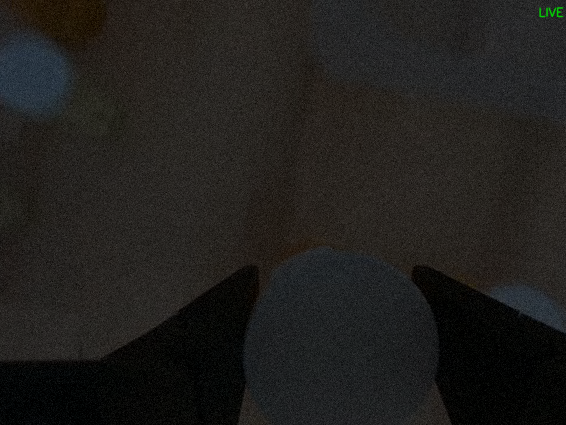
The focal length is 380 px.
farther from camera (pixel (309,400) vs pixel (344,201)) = Pixel (344,201)
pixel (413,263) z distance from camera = 209 mm
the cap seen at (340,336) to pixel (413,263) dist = 143 mm
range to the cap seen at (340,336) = 80 mm
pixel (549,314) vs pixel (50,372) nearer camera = Pixel (50,372)
